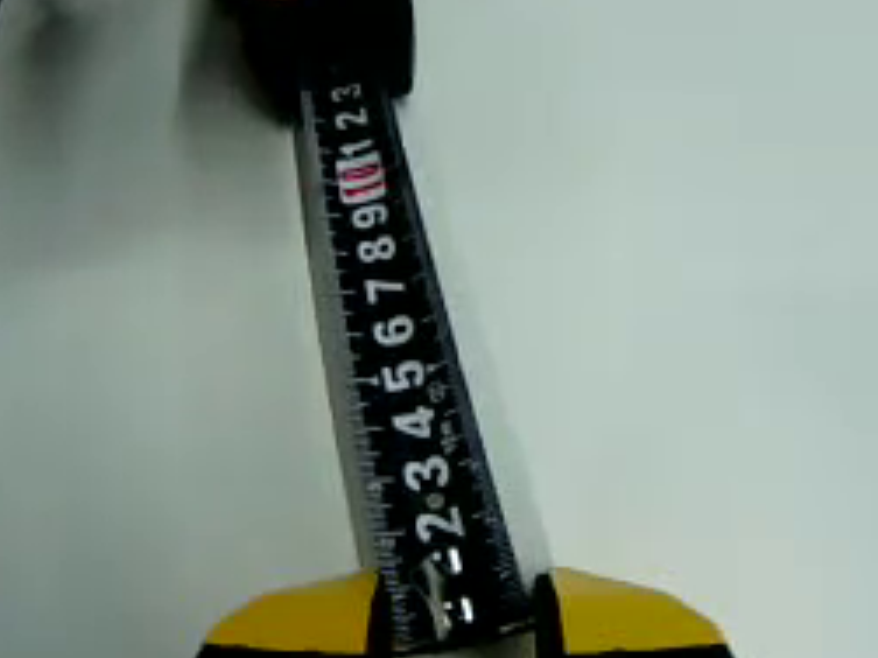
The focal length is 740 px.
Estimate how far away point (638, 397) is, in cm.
14.6
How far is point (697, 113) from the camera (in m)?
0.189
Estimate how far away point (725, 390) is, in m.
0.146
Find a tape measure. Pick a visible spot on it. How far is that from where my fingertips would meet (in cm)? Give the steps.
Where the fingertips would meet: pixel (494, 567), depth ≈ 12.5 cm
Tape measure: pixel (425, 498), depth ≈ 12.3 cm
Ahead = object depth - fingertip depth = 12.3 - 12.5 = -0.2 cm
Right of the fingertips ≈ -1.2 cm
Down from the fingertips ≈ -1.5 cm
Straight-line distance = √(ahead² + right² + down²) = √((-0.2)² + (-1.2)² + (-1.5)²) = 1.9 cm
